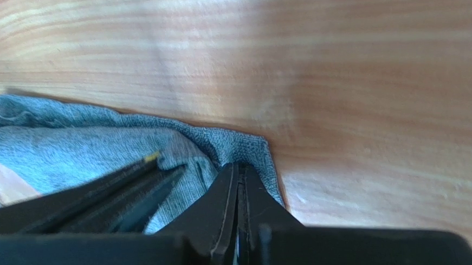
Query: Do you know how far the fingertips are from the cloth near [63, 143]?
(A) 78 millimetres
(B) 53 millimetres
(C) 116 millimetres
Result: C
